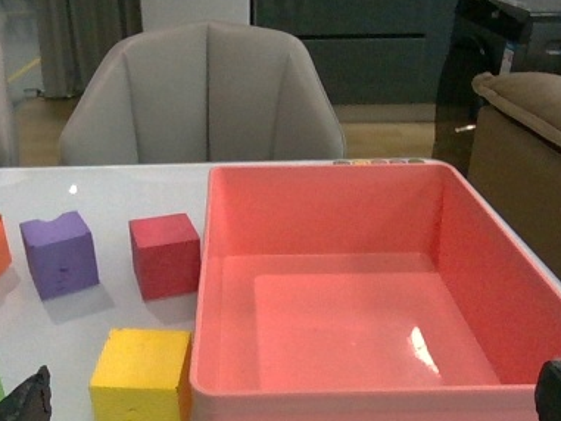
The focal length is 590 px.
Query: Which is closer: point (137, 379), point (430, 250)?
Result: point (137, 379)
Query: Would you say point (471, 289) is behind point (83, 195), depth-wise, from the camera's view?
Result: No
Query: Compute the depth difference, point (452, 374) minus point (214, 417). Give it in inches. Digits only.
Result: 6.5
Query: How far away does point (158, 361) sit from the point where this was shot? Give it in inches. Digits only.
Result: 15.2
